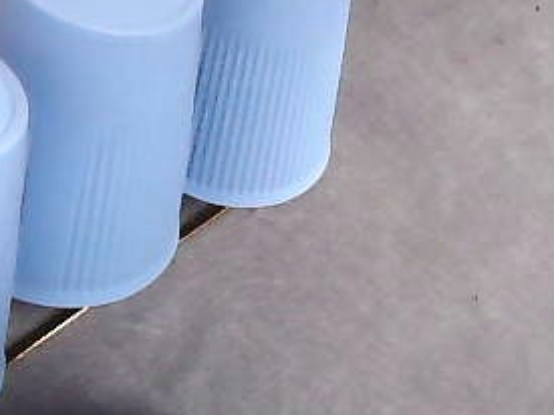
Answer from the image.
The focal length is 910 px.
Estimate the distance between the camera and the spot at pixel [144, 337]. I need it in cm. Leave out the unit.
37.4

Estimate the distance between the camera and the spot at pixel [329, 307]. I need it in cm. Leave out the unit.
41.0

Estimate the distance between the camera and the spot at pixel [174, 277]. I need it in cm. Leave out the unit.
39.5

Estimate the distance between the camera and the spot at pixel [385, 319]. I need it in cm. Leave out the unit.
41.5

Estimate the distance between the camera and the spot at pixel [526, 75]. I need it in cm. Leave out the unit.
55.3

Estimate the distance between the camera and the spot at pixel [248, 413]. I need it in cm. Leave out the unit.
36.8

